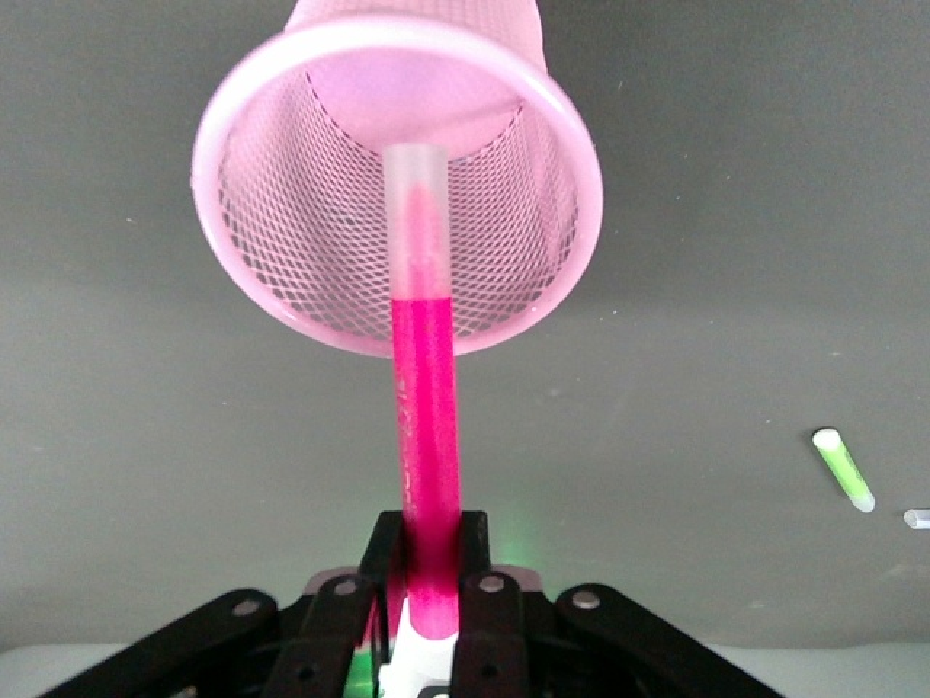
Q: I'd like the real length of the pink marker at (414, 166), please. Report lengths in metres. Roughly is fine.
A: 0.12 m.
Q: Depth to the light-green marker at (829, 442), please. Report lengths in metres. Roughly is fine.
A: 0.37 m.
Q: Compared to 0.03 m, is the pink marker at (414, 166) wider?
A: No.
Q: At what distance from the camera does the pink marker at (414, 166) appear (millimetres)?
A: 127 mm.
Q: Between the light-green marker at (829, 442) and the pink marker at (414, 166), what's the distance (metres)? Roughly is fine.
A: 0.36 m.
